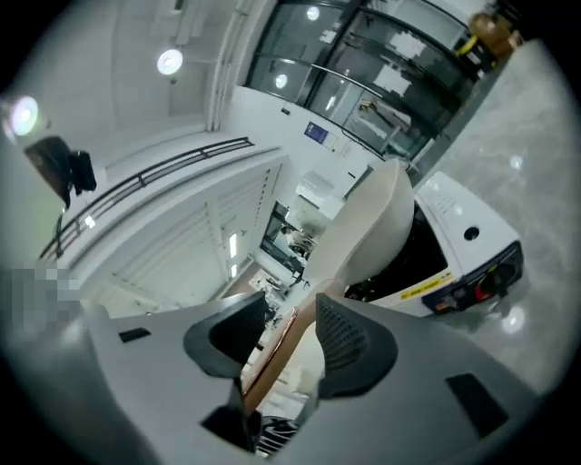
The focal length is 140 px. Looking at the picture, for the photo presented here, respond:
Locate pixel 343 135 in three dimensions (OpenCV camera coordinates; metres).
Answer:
(0.939, -1.679, 2.107)

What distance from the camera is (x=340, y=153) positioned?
7.582ft

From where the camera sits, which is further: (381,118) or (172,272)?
(172,272)

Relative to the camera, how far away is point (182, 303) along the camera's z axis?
124.17 inches

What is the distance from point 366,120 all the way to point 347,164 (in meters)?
0.868

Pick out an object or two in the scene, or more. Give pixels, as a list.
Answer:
- pan (372, 227)
- handle (271, 359)

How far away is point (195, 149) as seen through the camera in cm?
215.7

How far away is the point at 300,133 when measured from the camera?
8.045 feet

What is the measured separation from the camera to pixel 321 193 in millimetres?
2632

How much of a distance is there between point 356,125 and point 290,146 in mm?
1399

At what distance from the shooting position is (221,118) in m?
2.947

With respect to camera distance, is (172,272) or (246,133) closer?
(172,272)

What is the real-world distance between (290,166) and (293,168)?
103 mm

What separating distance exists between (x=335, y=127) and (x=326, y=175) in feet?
3.137

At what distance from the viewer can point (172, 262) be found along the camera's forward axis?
2.091m

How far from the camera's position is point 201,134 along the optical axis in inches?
109.18

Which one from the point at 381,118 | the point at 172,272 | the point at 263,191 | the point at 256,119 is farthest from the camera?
the point at 263,191

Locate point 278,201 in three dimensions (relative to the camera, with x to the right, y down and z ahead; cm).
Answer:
(-36.5, -78.2, 378.0)
